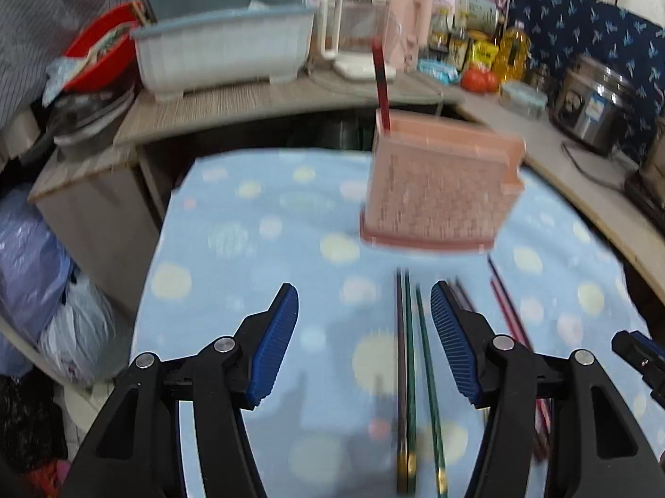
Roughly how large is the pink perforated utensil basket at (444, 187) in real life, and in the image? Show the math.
Actual span ~ 15.8 cm
Edge pixels: (434, 249), (455, 120)
Span in the image = sqrt((455 - 434)**2 + (249 - 120)**2) = 131 px
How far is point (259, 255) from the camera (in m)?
0.32
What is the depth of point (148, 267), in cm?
63.1
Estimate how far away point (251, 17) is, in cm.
43.5
